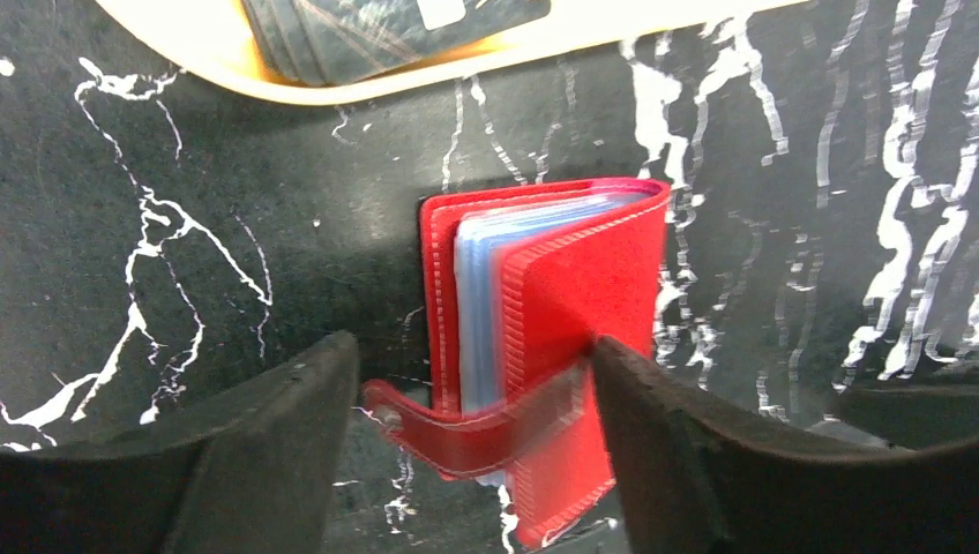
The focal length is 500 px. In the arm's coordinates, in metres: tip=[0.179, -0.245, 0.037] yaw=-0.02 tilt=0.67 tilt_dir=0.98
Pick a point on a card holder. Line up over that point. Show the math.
Card holder: pixel (552, 247)
Where the gripper would land: (472, 340)
Offset right in the picture ≈ 0.013 m
Offset up in the picture ≈ 0.032 m
Picture right, in the arm's axes = (cos(yaw), sin(yaw)) = (cos(-0.02), sin(-0.02)) = (1.000, -0.020)
Picture up, in the arm's axes = (-sin(yaw), cos(yaw)) = (0.020, 1.000)
Move = offset right × picture right + offset up × picture up = 0.013 × (1.000, -0.020) + 0.032 × (0.020, 1.000) = (0.014, 0.032) m
New position = tip + move = (0.179, -0.245) + (0.014, 0.032) = (0.193, -0.213) m
Distance to move = √(0.014² + 0.032²) = 0.035 m
Lined up before moving (within 0.02 m)? 0.035 ≥ 0.02, so no
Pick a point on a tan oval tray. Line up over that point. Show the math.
Tan oval tray: pixel (213, 37)
Where the gripper would land: (472, 340)
Offset right in the picture ≈ -0.058 m
Offset up in the picture ≈ 0.079 m
Picture right, in the arm's axes = (cos(yaw), sin(yaw)) = (cos(-0.02), sin(-0.02)) = (1.000, -0.020)
Picture up, in the arm's axes = (-sin(yaw), cos(yaw)) = (0.020, 1.000)
Move = offset right × picture right + offset up × picture up = -0.058 × (1.000, -0.020) + 0.079 × (0.020, 1.000) = (-0.056, 0.080) m
New position = tip + move = (0.179, -0.245) + (-0.056, 0.080) = (0.123, -0.165) m
Distance to move = √((-0.056)² + 0.080²) = 0.098 m
Lined up before moving (within 0.02 m)? 0.098 ≥ 0.02, so no
